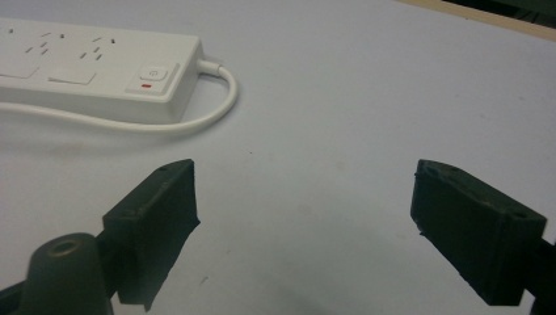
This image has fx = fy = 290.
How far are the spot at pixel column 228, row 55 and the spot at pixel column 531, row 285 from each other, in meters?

Roughly 0.262 meters.

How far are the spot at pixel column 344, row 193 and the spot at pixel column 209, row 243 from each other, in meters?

Roughly 0.088 meters.

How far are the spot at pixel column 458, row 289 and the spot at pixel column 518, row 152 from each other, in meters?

Roughly 0.127 meters.

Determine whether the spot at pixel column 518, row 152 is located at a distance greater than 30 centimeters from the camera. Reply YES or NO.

NO

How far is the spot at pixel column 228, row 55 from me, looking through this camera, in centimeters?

That's 27.0 centimeters.

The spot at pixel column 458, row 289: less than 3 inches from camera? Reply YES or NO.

NO

